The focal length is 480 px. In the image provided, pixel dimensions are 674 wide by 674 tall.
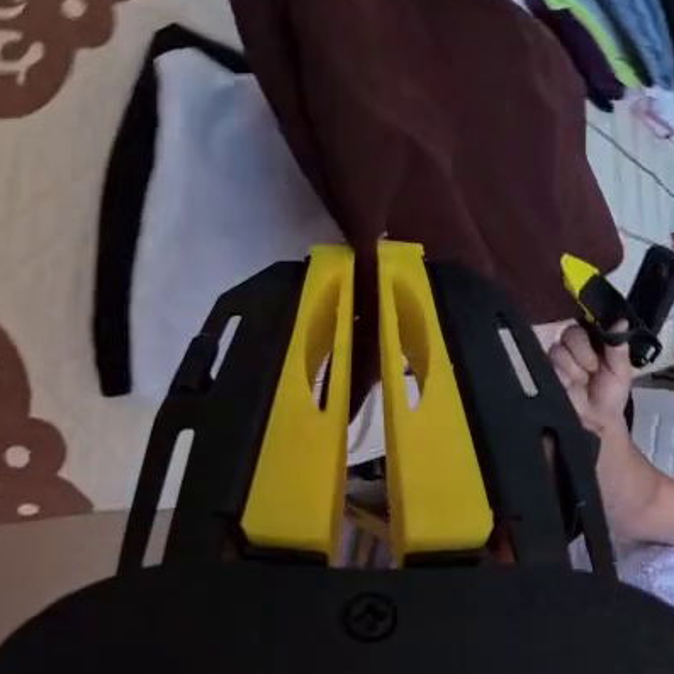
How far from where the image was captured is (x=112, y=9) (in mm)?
277

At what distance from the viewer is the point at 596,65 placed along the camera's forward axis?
797 mm

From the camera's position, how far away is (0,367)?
268 mm

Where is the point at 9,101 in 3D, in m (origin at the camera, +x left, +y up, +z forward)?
(0.221, 0.146, 0.245)

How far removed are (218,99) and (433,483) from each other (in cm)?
34.1

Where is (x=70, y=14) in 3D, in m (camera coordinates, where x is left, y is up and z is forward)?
(0.197, 0.223, 0.258)

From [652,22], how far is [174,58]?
89.4 cm

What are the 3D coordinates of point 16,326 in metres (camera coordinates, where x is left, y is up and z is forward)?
(0.209, -0.001, 0.271)

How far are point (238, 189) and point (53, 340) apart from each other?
175mm

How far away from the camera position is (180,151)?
316 mm

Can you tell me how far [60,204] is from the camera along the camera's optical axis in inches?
11.01

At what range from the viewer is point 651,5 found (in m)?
0.61

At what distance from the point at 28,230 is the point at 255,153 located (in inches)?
7.07

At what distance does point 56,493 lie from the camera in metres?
0.31

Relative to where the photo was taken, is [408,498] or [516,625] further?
[408,498]

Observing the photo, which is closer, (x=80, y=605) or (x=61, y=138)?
(x=80, y=605)

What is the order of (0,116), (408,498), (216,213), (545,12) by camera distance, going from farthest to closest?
(545,12) > (216,213) > (0,116) > (408,498)

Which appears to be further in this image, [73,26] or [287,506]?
[73,26]

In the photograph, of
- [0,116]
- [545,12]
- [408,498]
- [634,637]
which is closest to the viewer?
[634,637]

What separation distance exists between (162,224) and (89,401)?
0.14 meters

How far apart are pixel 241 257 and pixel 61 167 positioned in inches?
5.84

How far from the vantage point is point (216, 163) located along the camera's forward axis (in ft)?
1.10

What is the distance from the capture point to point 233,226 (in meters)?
0.35
